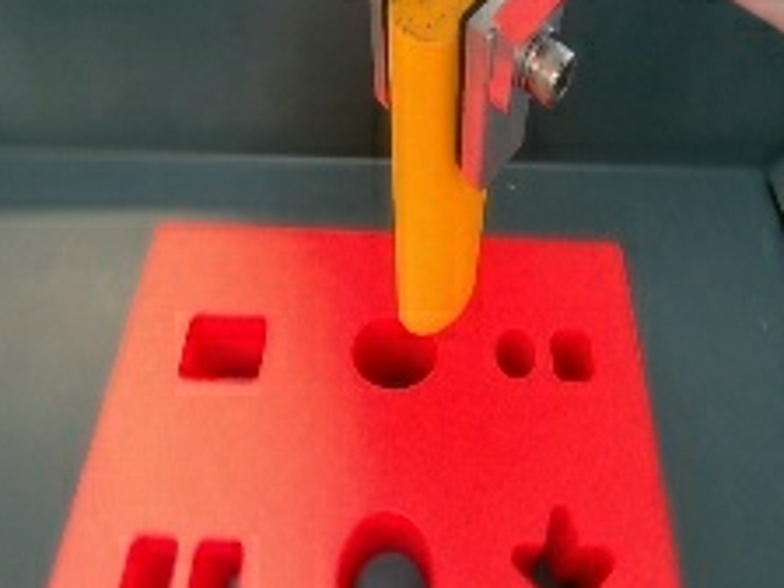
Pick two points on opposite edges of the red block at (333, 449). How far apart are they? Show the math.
True size: about 22.5 cm
Opposite edges: (92, 449), (652, 449)
Size in pixels = 652 - 92 = 560 px
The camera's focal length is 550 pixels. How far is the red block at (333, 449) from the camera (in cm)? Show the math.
Depth = focal length * true size / size in pixels = 550 * 22.5 / 560 = 22.1 cm
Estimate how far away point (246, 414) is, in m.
0.224
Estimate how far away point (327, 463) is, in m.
0.216
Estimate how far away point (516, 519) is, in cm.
20.7
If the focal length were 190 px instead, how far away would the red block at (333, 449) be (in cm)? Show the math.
Depth = focal length * true size / size in pixels = 190 * 22.5 / 560 = 7.6 cm
